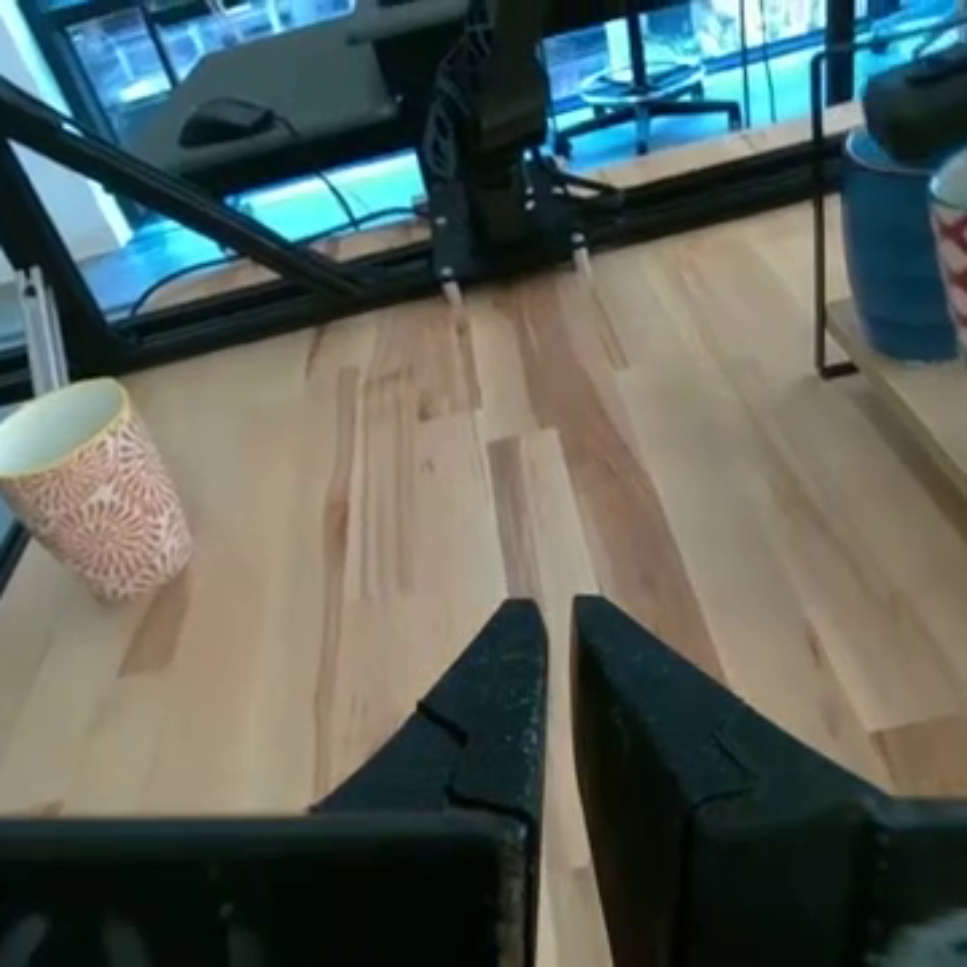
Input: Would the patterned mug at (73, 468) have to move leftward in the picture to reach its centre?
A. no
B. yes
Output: A. no
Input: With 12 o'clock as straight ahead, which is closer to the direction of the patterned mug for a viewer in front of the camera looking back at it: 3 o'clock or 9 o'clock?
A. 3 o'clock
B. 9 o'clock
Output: A. 3 o'clock
